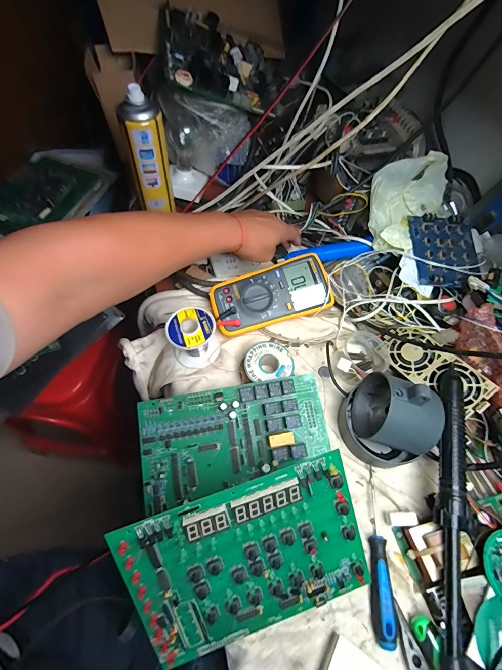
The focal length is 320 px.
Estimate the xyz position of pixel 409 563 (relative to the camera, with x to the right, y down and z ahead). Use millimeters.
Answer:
(182, 260, 383)

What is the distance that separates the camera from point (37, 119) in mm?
1276

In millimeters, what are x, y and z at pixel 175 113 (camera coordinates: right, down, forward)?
(-138, -406, 571)

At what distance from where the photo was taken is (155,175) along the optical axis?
1.726 ft

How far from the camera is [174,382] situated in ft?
1.52

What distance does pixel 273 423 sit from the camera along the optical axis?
1.296 ft

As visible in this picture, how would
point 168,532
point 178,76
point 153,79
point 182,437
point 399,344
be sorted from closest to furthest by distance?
point 168,532, point 182,437, point 399,344, point 178,76, point 153,79

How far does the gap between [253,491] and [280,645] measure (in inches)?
6.67

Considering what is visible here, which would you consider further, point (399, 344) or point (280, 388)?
point (399, 344)

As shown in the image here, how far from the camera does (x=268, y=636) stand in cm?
33.7

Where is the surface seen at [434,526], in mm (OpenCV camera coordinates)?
(201, 208, 362)

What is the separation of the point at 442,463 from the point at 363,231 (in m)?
0.40

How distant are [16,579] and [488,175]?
0.98 meters

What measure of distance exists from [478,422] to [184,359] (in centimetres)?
42.3

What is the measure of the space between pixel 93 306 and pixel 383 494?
393 millimetres

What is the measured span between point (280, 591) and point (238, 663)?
0.316ft

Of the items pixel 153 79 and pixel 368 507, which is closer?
pixel 368 507

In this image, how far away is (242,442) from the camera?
0.40 m

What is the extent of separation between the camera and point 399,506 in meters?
0.40

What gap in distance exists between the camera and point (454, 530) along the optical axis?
344 millimetres

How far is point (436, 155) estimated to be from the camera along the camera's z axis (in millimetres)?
523

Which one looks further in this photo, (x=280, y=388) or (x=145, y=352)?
(x=145, y=352)

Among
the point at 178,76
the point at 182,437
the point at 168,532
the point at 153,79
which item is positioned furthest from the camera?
the point at 153,79
